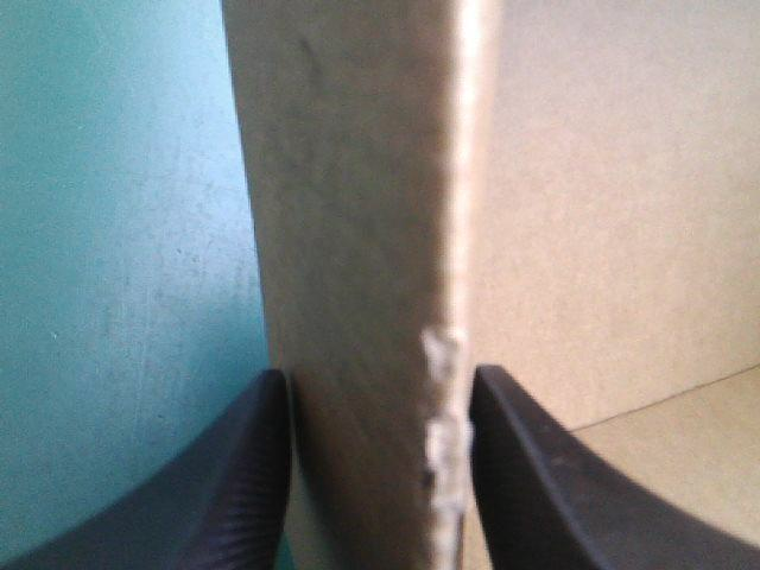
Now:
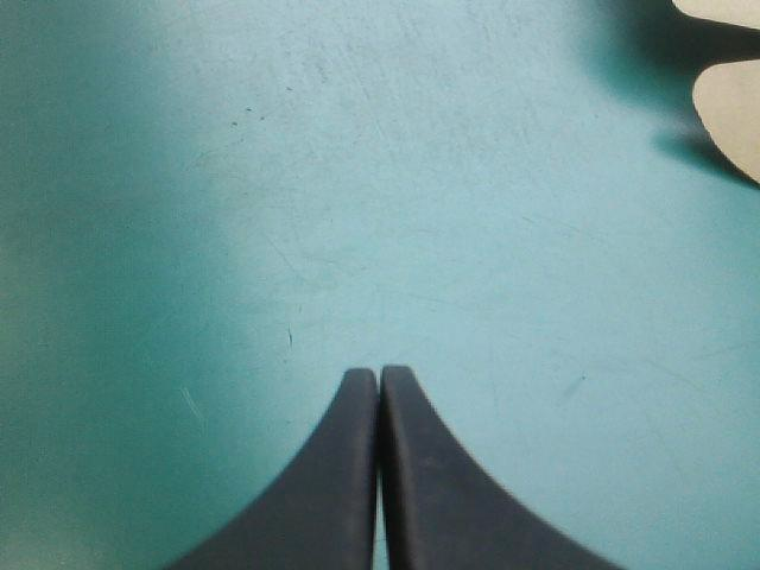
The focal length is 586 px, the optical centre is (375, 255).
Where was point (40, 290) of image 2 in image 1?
out of view
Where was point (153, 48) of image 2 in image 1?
out of view
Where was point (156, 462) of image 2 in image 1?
out of view
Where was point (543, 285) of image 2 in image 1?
out of view
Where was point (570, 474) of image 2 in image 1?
out of view
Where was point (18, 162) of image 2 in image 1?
out of view
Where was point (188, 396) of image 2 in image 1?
out of view
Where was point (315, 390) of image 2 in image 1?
out of view
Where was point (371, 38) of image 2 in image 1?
[190, 296]
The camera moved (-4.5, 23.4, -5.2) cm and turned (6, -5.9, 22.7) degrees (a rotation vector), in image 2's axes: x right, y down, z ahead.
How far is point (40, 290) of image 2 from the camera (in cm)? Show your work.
Match in image 1: out of view, so can't triangulate
Estimated depth ≈ 29.4 cm
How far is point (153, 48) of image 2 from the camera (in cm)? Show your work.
Match in image 1: out of view, so can't triangulate
Estimated depth ≈ 37.2 cm
